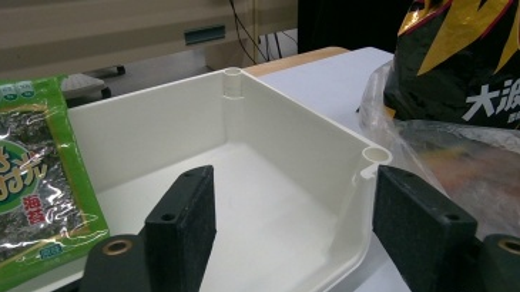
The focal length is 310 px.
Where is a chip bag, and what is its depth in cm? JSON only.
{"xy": [473, 76], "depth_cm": 21.2}
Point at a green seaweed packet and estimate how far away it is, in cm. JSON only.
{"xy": [33, 224], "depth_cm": 20.0}
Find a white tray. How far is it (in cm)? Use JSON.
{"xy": [294, 164], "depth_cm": 28.2}
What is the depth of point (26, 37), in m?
1.098
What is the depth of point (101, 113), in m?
0.253
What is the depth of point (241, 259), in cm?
22.7
